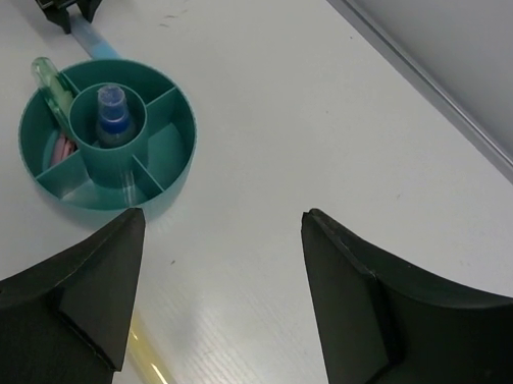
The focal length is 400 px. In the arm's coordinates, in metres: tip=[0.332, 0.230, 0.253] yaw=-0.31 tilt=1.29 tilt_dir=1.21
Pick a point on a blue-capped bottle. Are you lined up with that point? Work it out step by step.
Blue-capped bottle: pixel (114, 126)
Where the gripper would land if lowered vertically: (178, 295)
Error right in the picture: about -0.061 m
Error up in the picture: about 0.109 m
Picture right, in the arm's axes = (cos(yaw), sin(yaw)) = (cos(-0.31), sin(-0.31)) = (0.952, -0.305)
Picture up, in the arm's axes = (-sin(yaw), cos(yaw)) = (0.305, 0.952)
Move = error right * picture right + error up * picture up = -0.061 * (0.952, -0.305) + 0.109 * (0.305, 0.952) = (-0.025, 0.122) m
Target = tip + move = (0.332, 0.230) + (-0.025, 0.122) = (0.307, 0.352) m
Length of the move = sqrt((-0.025)^2 + 0.122^2) = 0.125 m
Lined up (within 0.02 m)? 0.125 >= 0.02, so no
